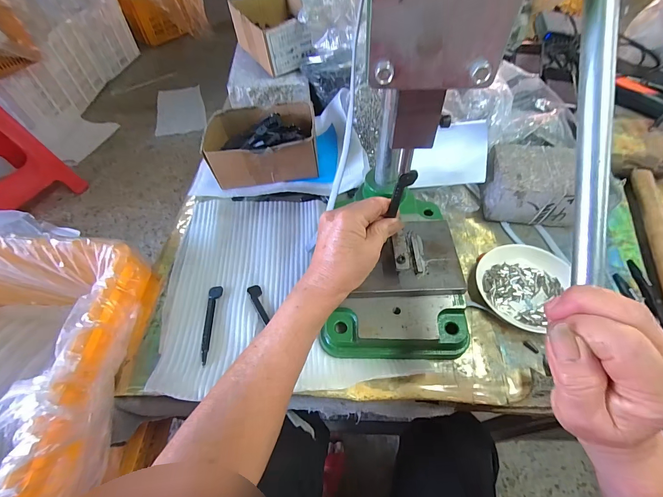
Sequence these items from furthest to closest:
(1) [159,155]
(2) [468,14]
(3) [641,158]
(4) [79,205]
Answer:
(1) [159,155]
(4) [79,205]
(3) [641,158]
(2) [468,14]

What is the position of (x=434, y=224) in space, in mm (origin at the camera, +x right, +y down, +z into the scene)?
(127, -28, 384)

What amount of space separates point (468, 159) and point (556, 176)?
0.112 m

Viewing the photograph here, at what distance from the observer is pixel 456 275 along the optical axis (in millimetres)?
342

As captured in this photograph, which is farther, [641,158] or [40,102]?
[40,102]

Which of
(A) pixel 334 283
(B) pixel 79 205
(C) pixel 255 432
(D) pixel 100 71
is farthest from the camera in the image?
(D) pixel 100 71

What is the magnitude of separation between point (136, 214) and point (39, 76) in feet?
2.111

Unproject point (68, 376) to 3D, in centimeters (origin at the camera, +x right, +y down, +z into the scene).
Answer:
(-25.9, 12.7, 31.4)

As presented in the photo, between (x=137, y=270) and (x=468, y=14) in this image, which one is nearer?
(x=468, y=14)

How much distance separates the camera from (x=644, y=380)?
5.65 inches

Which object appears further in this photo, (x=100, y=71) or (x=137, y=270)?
(x=100, y=71)

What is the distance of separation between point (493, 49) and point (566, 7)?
0.892m

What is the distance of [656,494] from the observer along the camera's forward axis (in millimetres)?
176

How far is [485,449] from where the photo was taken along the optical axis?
1.334ft

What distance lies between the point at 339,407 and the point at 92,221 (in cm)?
122.6

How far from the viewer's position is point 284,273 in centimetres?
41.2

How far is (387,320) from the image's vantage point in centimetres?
32.9

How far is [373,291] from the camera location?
33.5 cm

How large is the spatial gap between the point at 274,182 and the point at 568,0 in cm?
86.0

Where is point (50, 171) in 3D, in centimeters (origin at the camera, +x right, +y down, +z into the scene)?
(-97.4, -26.6, 113.2)

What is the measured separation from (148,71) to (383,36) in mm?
1850

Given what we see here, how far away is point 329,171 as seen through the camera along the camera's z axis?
1.665 ft

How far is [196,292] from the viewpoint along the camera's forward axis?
0.397 m
